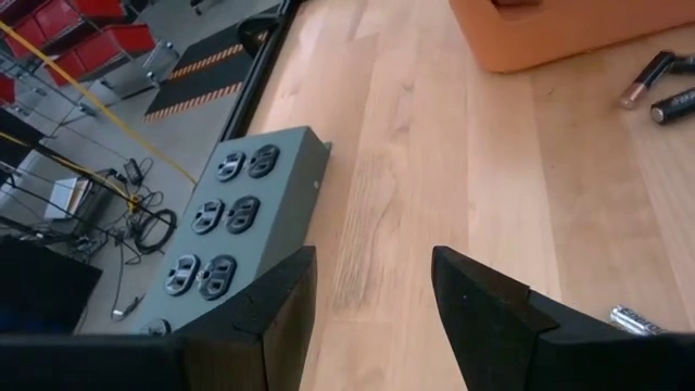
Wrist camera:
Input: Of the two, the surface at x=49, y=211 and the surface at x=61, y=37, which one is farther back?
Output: surface at x=61, y=37
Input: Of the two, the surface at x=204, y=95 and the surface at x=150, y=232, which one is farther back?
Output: surface at x=204, y=95
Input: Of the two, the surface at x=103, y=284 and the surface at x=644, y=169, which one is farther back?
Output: surface at x=103, y=284
